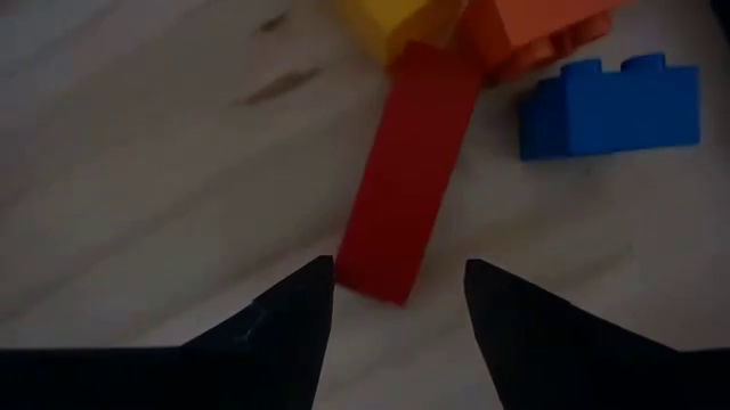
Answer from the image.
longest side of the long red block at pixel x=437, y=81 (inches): 3.0
